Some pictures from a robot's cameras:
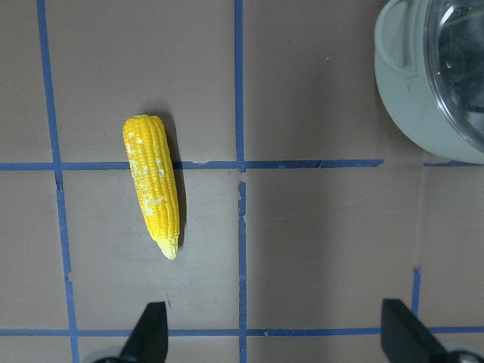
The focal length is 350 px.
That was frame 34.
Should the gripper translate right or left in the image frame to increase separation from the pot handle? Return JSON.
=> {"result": "left"}
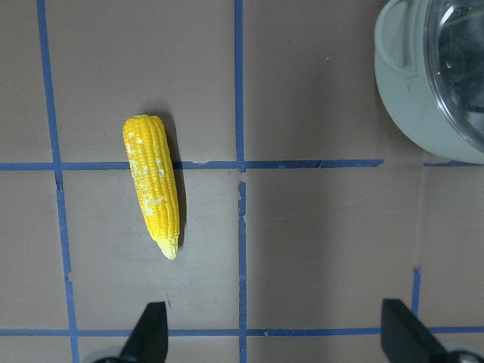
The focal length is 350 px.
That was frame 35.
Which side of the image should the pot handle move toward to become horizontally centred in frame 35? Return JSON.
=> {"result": "left"}
